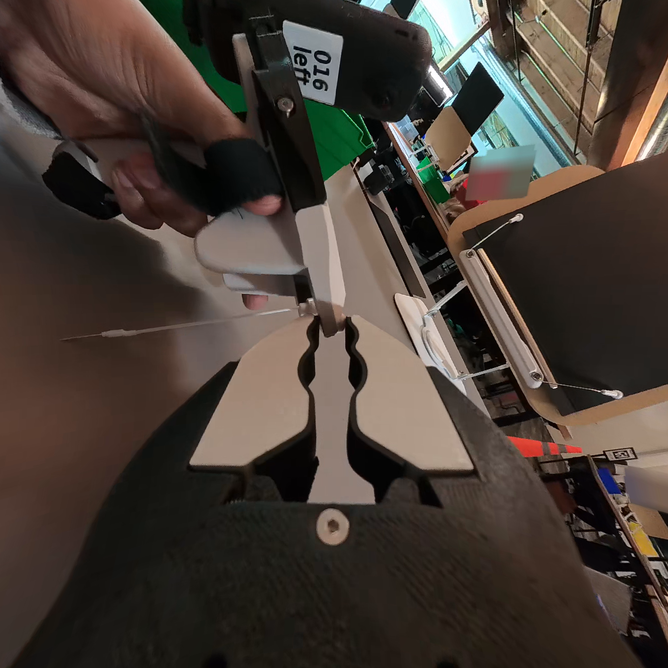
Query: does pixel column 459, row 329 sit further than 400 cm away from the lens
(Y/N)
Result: N
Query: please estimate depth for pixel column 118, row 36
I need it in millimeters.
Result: I'd say 105 mm.
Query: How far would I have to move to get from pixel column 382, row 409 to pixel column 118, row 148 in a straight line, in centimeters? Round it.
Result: approx 17 cm
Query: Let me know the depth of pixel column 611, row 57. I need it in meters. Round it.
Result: Its depth is about 2.54 m.
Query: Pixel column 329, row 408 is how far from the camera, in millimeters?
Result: 254 mm or so.
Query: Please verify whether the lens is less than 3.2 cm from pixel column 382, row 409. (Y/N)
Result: N
